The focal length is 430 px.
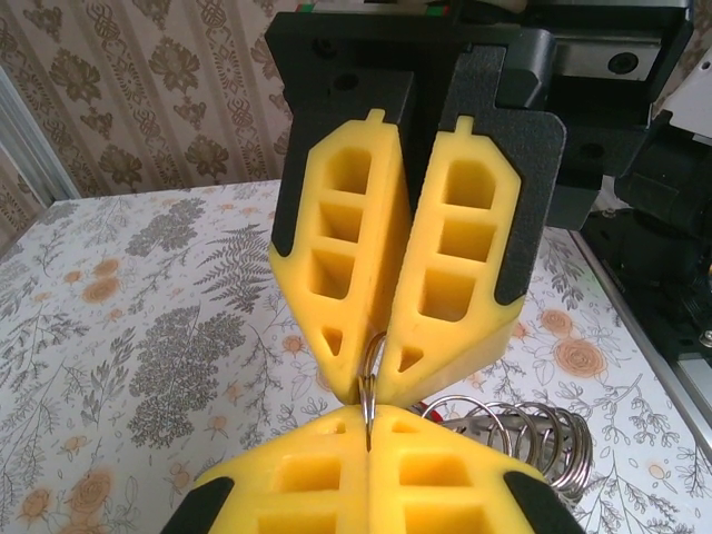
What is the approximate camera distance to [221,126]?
0.642 metres

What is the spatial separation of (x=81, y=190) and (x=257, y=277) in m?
0.444

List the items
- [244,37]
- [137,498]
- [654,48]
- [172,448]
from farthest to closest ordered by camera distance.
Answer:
[244,37] → [172,448] → [137,498] → [654,48]

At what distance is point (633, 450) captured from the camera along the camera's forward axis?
0.300 meters

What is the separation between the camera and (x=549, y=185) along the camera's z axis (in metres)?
0.087

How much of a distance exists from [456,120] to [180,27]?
594mm

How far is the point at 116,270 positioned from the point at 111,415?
209 millimetres

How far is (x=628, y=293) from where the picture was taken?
0.402 meters

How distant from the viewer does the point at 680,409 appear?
0.320 meters

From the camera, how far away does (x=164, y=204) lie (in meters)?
0.621

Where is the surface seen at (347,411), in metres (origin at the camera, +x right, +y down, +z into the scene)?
(-0.002, 0.029, 0.086)

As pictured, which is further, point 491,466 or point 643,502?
point 643,502

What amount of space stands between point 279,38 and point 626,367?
0.365 metres

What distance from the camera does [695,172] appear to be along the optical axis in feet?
1.024

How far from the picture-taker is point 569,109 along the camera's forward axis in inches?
4.65

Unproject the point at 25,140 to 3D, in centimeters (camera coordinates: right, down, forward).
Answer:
(-49.4, -18.8, 63.3)

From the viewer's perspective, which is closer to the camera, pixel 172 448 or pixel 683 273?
pixel 172 448
